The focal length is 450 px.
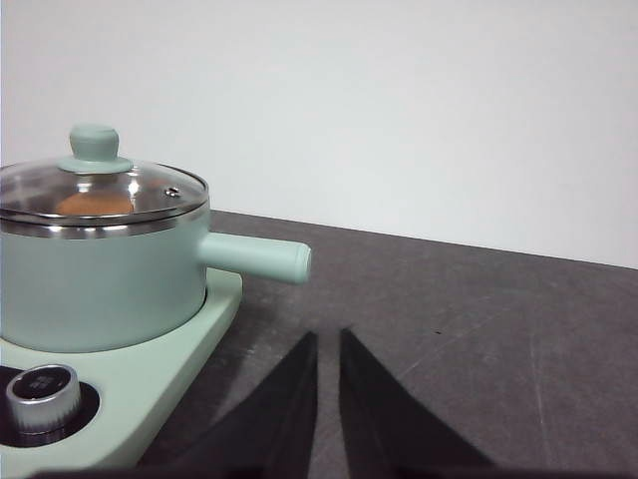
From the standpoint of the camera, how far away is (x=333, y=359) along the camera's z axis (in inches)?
16.01

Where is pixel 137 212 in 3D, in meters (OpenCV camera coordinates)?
(-0.119, -0.016, 0.282)

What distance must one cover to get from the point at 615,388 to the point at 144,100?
2.436ft

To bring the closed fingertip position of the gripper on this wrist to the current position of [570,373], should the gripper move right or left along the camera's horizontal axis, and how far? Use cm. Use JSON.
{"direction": "right", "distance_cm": 22.6}

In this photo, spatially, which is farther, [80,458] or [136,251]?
[136,251]

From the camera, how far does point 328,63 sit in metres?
0.680

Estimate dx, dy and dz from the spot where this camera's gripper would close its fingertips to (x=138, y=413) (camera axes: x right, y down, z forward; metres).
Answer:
(-0.106, 0.068, 0.127)

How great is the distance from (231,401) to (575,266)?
0.575 metres

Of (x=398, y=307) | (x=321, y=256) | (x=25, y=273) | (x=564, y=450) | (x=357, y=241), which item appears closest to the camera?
(x=25, y=273)

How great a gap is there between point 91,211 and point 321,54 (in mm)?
500

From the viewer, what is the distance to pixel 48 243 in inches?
10.43

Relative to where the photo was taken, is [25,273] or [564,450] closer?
[25,273]

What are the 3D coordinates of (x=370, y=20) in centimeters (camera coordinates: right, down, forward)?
(6.2, -31.5, 65.3)

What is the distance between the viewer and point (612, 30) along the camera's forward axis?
2.004 ft

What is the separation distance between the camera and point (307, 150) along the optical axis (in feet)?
2.386

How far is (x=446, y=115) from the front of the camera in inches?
26.76

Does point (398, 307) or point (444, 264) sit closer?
point (398, 307)

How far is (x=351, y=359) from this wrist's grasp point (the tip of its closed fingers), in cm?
2.1

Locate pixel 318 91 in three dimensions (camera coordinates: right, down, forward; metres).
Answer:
(-0.013, -0.227, 0.695)

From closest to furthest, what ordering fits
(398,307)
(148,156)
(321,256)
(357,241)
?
(398,307) < (321,256) < (357,241) < (148,156)

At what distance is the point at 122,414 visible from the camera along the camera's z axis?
0.817 feet

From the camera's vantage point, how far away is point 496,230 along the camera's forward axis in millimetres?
721

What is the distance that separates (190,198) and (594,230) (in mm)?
633

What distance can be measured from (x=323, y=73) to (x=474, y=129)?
24.3 centimetres

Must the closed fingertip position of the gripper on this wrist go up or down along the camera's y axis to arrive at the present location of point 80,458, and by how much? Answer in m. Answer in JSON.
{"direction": "down", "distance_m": 0.077}

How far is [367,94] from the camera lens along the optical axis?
27.03 inches

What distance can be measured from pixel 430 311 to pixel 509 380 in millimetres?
124
